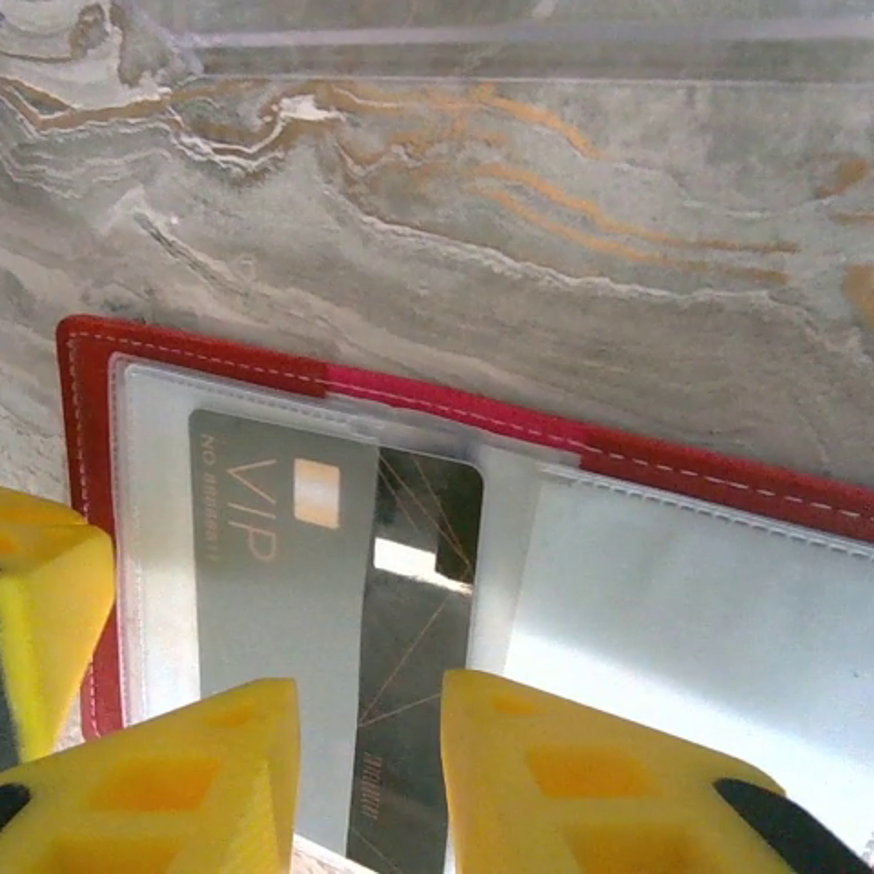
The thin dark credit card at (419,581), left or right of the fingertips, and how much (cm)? Measured left/right from the fingertips, the thin dark credit card at (419,581) sits 0.8 cm to the right.
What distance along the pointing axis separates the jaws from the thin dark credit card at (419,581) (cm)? The fingertips would draw even with the thin dark credit card at (419,581) after a forward move of 2.5 cm.
